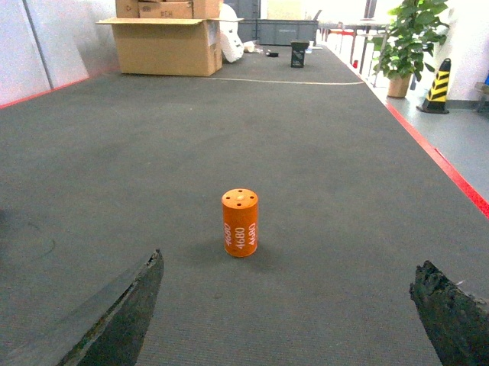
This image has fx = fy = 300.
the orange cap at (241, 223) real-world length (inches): 3.6
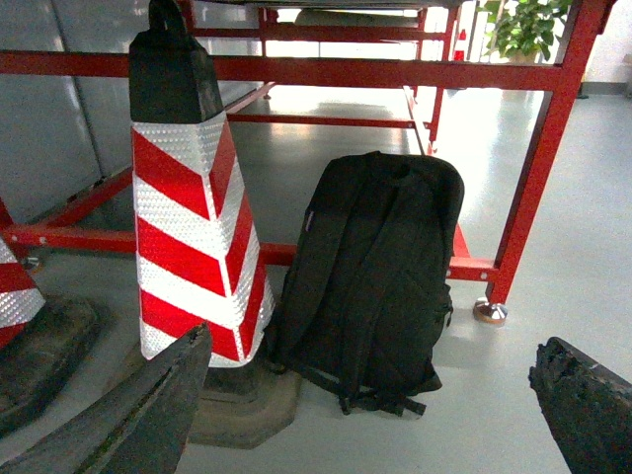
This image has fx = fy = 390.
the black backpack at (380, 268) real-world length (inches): 18.7
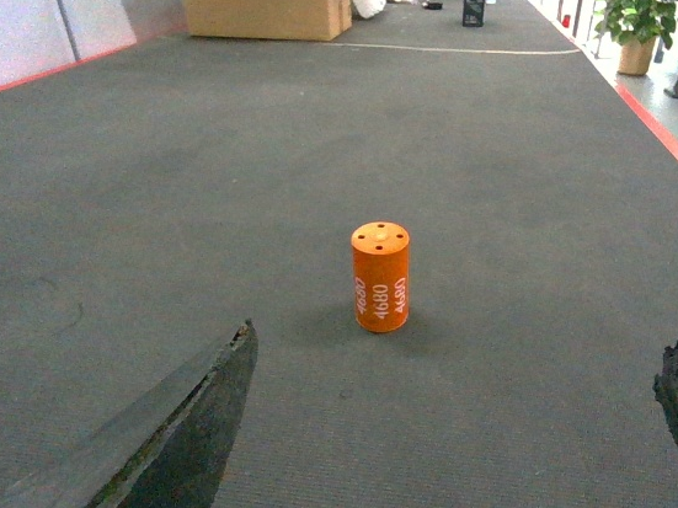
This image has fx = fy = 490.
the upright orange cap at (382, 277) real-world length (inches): 3.6
